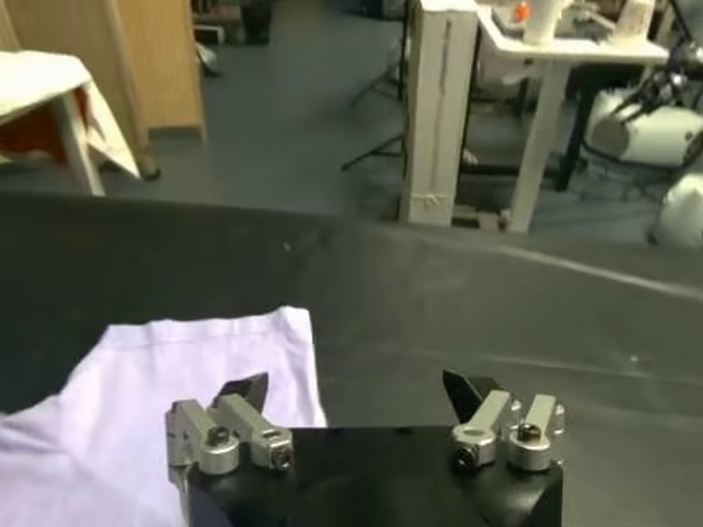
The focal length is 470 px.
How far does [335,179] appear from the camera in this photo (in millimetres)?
2313

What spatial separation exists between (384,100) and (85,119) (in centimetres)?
245.6

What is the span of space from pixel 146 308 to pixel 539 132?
1.183 meters

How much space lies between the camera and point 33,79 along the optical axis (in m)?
0.909

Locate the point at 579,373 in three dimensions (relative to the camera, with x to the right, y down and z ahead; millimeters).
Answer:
(154, 74, 323)

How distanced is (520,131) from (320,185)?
136.1cm

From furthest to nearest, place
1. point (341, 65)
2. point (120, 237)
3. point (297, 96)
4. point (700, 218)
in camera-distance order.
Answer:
point (341, 65) > point (297, 96) > point (700, 218) > point (120, 237)

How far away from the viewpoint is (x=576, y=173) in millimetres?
2339

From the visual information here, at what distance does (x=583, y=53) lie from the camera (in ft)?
3.327

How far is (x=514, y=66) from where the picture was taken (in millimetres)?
1110

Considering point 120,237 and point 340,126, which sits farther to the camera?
point 340,126

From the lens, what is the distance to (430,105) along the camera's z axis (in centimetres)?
107.8

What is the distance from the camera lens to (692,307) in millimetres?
378

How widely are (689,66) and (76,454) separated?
1428mm

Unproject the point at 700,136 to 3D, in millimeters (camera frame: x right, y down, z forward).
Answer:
(1679, -609, 2323)

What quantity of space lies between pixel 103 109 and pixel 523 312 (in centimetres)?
110.5

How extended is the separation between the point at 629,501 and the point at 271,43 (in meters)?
5.002

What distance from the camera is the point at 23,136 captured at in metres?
1.108

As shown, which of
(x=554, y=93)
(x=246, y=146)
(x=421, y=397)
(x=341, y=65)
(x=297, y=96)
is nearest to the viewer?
(x=421, y=397)

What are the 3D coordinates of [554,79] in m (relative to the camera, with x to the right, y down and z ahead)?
(0.498, -0.452, 1.178)

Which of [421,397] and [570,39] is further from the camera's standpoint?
[570,39]

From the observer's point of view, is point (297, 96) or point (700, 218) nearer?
point (700, 218)

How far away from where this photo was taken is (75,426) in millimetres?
277
